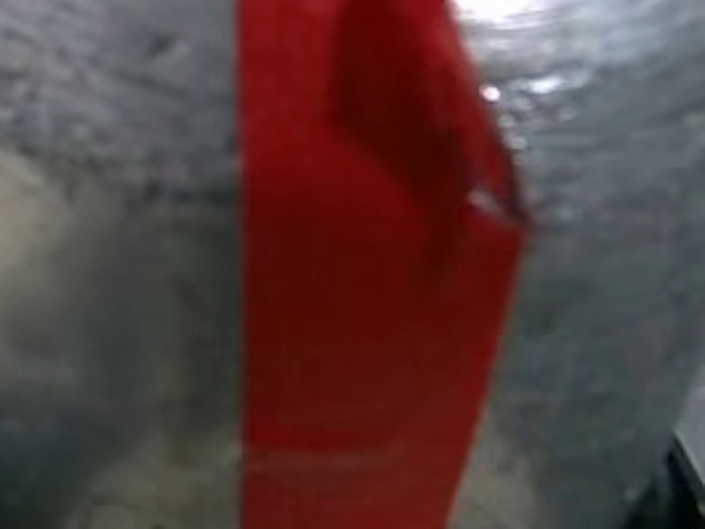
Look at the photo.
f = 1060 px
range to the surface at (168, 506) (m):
0.057
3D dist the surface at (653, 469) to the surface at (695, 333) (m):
0.009
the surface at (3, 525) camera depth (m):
0.062
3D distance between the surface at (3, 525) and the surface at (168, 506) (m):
0.013
